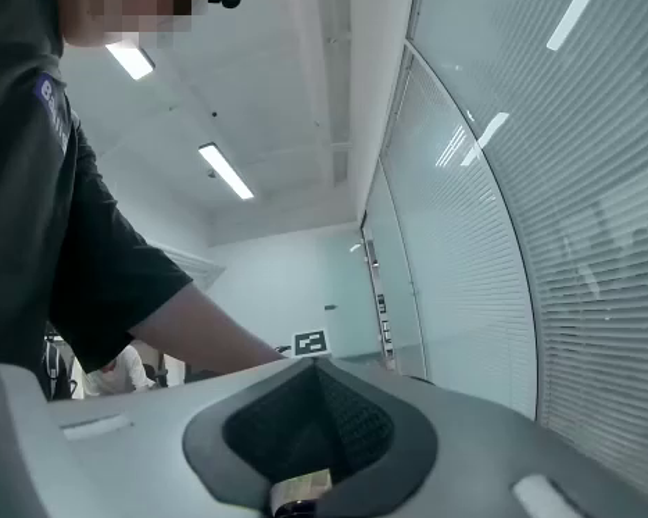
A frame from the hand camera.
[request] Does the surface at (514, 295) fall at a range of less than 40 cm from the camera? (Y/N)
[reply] N
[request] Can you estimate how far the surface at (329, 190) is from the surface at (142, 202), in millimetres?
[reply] 3109 mm
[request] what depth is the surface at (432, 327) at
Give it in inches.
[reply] 52.8 in
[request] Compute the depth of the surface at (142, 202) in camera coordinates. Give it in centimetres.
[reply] 229.7 cm
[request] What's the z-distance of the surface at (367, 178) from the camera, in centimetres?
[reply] 238.8 cm
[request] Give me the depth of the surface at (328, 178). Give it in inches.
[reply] 144.1 in
